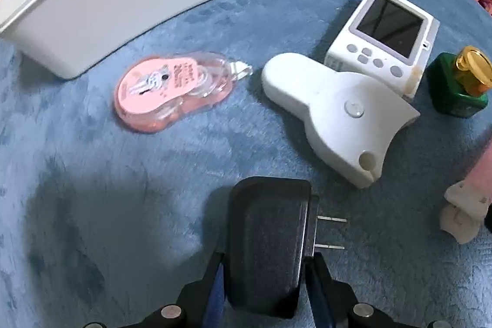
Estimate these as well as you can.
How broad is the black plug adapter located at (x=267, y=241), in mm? 29 millimeters
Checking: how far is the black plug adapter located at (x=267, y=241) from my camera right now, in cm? 9.7 centimeters
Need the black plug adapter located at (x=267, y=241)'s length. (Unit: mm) 54 millimeters
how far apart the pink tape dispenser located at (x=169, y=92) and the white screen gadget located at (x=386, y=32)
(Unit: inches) 5.1 inches
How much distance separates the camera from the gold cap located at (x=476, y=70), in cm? 10.3 centimeters
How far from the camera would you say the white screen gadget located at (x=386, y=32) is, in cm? 12.8 centimeters
